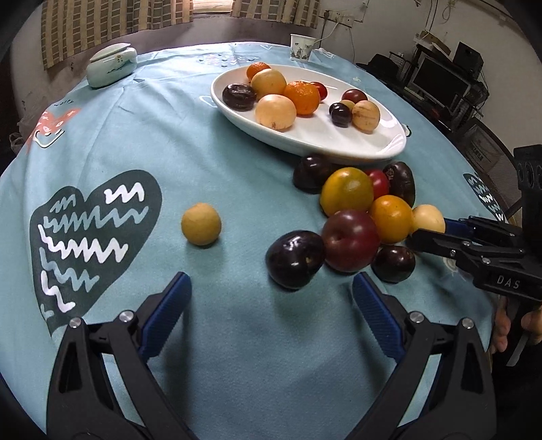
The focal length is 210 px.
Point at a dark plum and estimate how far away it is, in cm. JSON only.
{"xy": [294, 259], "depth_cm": 10.8}
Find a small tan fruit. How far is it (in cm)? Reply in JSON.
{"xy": [200, 222], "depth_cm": 11.6}
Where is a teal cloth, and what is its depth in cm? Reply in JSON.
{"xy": [256, 361], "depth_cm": 9.1}
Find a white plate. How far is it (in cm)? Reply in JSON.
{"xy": [315, 133], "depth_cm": 21.7}
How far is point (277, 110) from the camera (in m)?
0.188
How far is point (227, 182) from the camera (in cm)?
16.2
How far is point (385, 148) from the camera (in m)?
0.216
